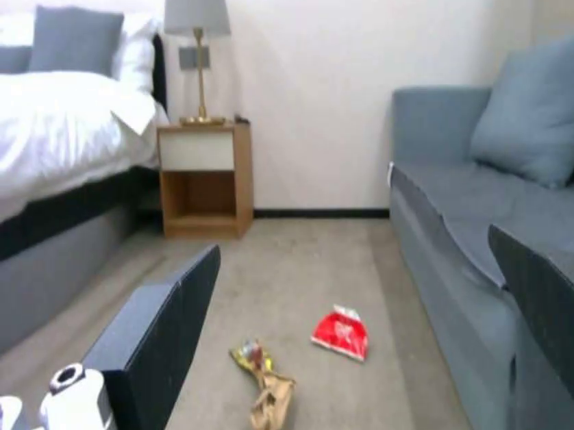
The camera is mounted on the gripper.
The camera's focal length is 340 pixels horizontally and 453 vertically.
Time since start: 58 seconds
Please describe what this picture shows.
A gripper's dark fingers frame a room with a bed, a bedside table with a lamp, a grey-blue sofa, and a red packet and a crumpled brown and yellow wrapper on the floor.
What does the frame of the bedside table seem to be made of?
Light brown wood
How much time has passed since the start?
58 seconds have passed since the start.
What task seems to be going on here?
The gripper seems to be picking up litter from the floor.
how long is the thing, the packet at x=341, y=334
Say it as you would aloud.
fifteen centimetres
